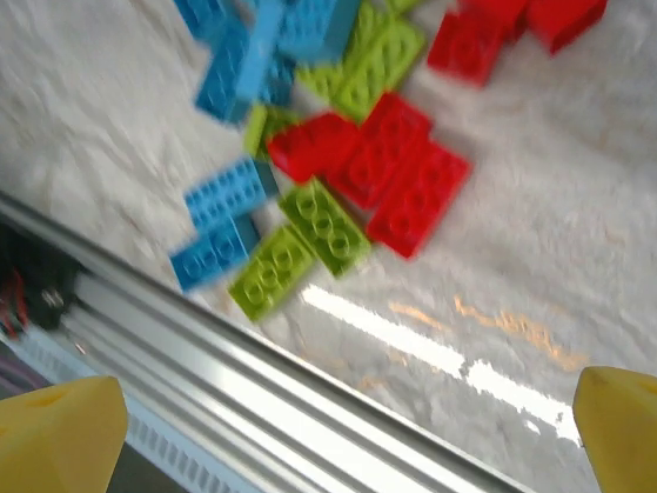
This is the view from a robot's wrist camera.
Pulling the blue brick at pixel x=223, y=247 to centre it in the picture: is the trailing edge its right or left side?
left

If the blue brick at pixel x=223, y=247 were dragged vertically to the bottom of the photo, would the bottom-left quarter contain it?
yes

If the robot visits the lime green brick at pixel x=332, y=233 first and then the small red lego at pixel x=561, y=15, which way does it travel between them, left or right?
right

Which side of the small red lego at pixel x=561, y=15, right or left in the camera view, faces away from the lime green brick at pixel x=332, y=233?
right

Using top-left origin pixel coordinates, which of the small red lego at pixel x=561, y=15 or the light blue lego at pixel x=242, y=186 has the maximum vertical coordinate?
the light blue lego

